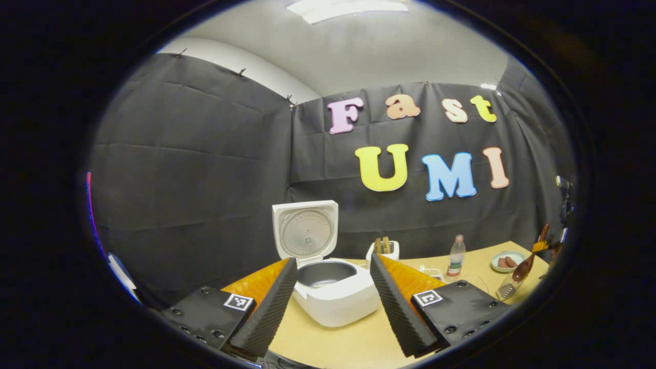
Point column 229, row 259 sits 29.9 inches from the camera.
The camera sees point column 398, row 139 at a depth of 38.6 inches.
From where the picture was taken, point column 320, row 69 is about 89.7 inches away.
